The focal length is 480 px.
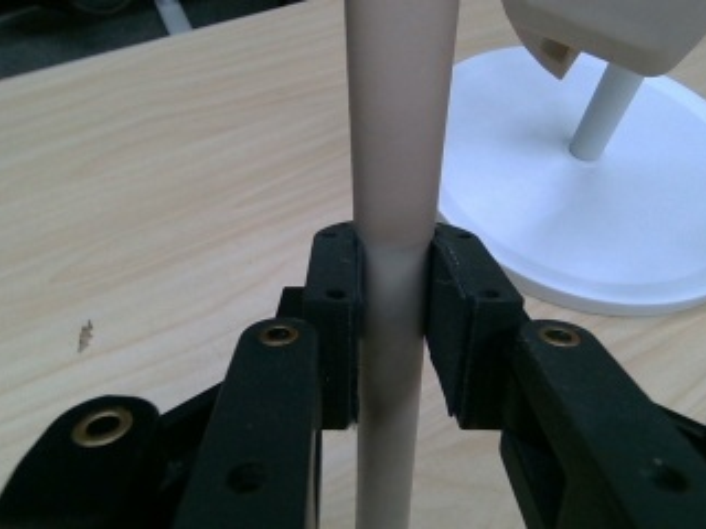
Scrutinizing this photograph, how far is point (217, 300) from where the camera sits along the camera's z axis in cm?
23.7

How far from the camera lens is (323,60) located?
344 mm

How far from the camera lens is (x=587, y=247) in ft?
0.812

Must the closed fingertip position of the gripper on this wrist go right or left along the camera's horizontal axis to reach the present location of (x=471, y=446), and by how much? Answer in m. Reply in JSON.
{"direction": "right", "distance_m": 0.039}

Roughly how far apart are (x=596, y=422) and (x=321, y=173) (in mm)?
243

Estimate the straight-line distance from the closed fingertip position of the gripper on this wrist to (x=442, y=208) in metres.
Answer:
0.155

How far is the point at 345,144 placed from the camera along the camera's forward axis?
0.297m

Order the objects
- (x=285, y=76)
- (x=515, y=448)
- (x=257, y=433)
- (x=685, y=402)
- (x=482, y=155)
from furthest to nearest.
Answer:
(x=285, y=76), (x=482, y=155), (x=685, y=402), (x=515, y=448), (x=257, y=433)

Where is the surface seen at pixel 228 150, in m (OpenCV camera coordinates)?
(-0.076, -0.069, 0.293)

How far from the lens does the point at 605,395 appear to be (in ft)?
0.203

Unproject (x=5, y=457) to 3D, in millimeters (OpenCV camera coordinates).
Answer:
(-142, 79, 196)

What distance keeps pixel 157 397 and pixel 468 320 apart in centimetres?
17.4

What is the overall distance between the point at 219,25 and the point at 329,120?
0.446ft

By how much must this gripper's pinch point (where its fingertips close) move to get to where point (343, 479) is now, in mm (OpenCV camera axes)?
(-15, 85, 82)

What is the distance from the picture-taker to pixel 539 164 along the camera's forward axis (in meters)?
0.278

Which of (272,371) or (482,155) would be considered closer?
(272,371)

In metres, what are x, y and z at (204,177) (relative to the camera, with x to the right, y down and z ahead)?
(-0.087, -0.051, 0.281)

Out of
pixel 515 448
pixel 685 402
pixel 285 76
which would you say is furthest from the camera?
pixel 285 76

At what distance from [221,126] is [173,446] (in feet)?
0.881

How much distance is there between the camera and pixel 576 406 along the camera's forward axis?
60 millimetres

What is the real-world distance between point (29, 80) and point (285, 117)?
18.0 cm

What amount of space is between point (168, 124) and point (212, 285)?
12.7 cm

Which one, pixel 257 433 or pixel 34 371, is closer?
pixel 257 433

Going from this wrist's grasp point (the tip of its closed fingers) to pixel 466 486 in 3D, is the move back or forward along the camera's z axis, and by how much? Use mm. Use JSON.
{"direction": "forward", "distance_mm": 82}

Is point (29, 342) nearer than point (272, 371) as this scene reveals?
No

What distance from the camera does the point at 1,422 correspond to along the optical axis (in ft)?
0.669

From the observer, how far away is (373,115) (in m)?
0.081
